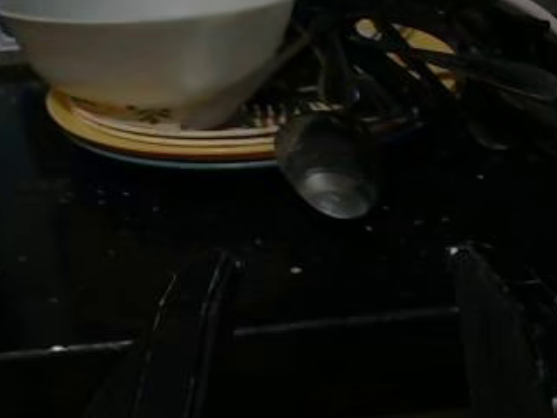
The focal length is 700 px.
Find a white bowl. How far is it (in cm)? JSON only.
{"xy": [143, 36], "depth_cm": 28.5}
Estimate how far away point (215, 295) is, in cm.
9.1
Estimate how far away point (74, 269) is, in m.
0.245
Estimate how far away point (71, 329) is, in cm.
21.3
